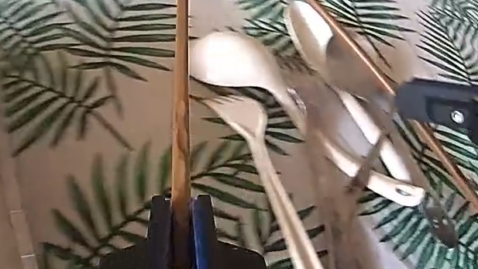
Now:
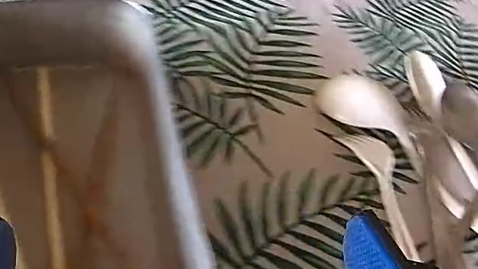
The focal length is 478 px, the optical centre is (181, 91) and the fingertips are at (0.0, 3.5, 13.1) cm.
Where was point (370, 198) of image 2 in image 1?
[244, 163]
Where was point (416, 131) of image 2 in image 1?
[296, 86]
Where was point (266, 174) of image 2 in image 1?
[123, 147]
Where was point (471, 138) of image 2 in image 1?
[364, 88]
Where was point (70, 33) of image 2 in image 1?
out of view
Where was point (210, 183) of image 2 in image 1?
[61, 161]
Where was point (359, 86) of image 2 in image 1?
[230, 43]
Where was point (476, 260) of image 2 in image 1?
[375, 221]
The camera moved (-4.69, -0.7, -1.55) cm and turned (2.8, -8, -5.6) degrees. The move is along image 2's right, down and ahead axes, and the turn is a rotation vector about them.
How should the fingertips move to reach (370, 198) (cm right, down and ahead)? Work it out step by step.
Match in image 1: (244, 163)
Lens distortion: too large to triangulate
Depth by eye ≈ 26.2 cm
Right of the camera ≈ 11.2 cm
Down from the camera ≈ 6.3 cm
From the fingertips = (right, down, depth) − fingertips = (11.2, 6.3, 26.2) − (0.0, 3.5, 13.1) = (11.2, 2.8, 13.1) cm
Is that point where the fingertips would close? no
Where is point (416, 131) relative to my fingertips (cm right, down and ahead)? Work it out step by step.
Match in image 1: (296, 86)
Lens distortion: too large to triangulate
Depth by eye ≈ 30.5 cm
Right of the camera ≈ 16.5 cm
Down from the camera ≈ 2.8 cm
From the fingertips = (right, down, depth) − fingertips = (16.5, 2.8, 30.5) − (0.0, 3.5, 13.1) = (16.5, -0.7, 17.4) cm
Is that point where the fingertips would close? no
